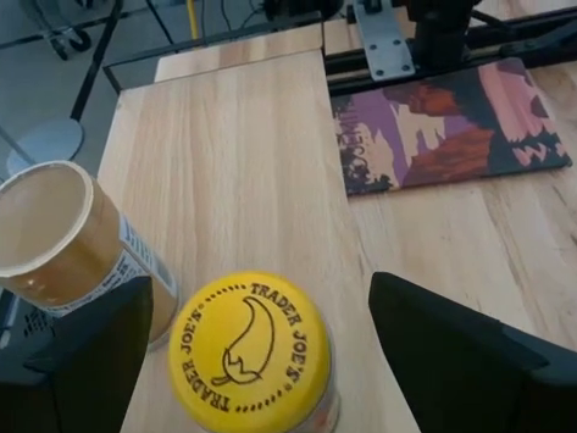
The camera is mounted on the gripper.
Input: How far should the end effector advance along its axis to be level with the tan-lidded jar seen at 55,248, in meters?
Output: 0.040 m.
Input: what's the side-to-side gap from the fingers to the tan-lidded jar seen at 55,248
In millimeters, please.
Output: Left 77 mm.
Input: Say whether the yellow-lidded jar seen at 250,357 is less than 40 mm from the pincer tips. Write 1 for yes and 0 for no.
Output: 1
